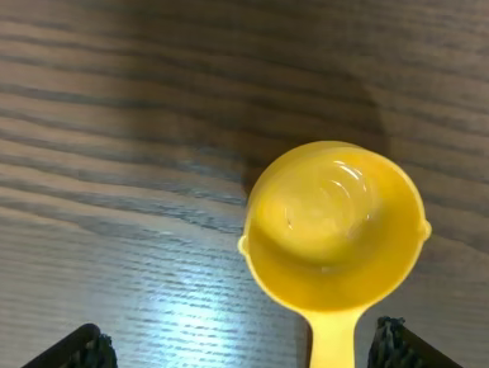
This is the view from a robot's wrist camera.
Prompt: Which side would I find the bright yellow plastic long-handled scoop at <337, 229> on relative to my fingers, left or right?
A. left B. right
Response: B

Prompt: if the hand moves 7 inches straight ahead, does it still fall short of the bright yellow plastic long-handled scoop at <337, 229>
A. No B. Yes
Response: A

